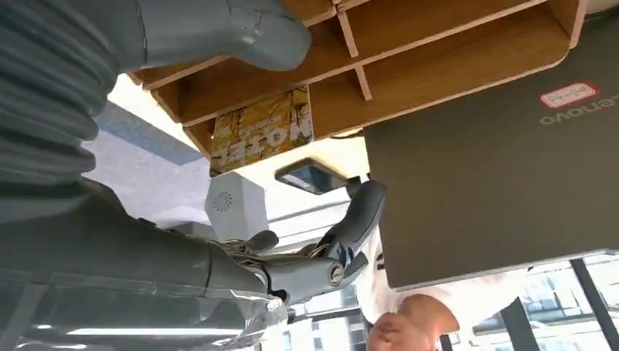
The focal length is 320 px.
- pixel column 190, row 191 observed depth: 2.509 m
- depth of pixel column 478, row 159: 0.256 m
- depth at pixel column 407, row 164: 0.286 m
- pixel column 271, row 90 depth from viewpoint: 0.161 m
